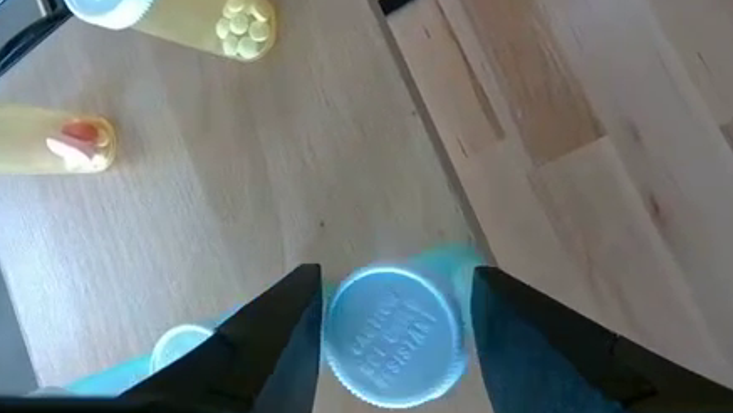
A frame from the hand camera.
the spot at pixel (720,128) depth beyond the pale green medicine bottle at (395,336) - 15.1 centimeters
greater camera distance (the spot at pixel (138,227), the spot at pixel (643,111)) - the spot at pixel (643,111)
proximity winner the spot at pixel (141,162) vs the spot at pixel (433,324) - the spot at pixel (433,324)
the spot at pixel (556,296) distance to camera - 28.6 centimeters
